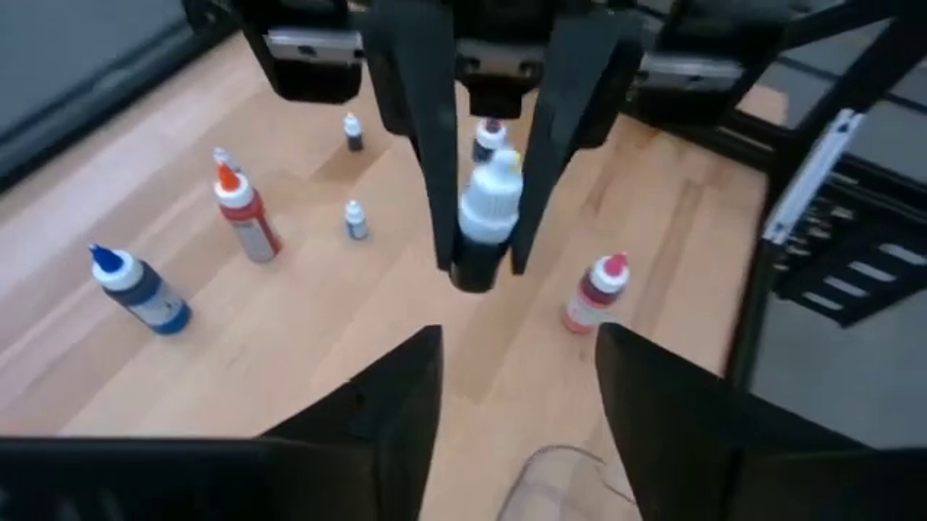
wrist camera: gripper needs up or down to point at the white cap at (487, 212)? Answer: Shift up, then it points at the white cap at (487, 212).
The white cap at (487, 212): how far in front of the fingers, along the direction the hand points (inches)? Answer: 1.2 inches from the fingertips.
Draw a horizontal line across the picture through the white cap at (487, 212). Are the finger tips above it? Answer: No.
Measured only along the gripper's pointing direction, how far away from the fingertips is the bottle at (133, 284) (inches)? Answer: The bottle at (133, 284) is 8.9 inches ahead.
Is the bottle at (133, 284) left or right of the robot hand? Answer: Left!
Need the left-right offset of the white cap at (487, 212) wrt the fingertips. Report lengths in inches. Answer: I'd say 0.2 inches to the left.
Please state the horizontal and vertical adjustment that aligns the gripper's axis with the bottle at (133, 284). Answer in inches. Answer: In the end effector's frame, pointing the fingers straight at the bottle at (133, 284) calls for a shift of 10.3 inches to the left and 3.0 inches down.
